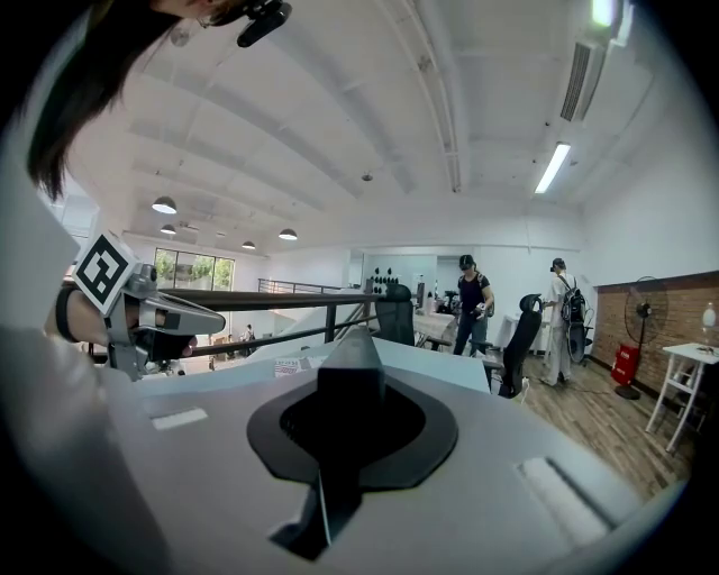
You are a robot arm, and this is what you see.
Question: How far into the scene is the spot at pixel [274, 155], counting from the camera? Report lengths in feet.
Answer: Depth: 9.3 feet.

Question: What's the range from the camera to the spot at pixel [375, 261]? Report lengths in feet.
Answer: 19.8 feet.

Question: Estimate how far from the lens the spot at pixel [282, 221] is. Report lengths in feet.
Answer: It's about 18.9 feet away.

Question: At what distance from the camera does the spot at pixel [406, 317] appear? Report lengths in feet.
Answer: About 5.1 feet.

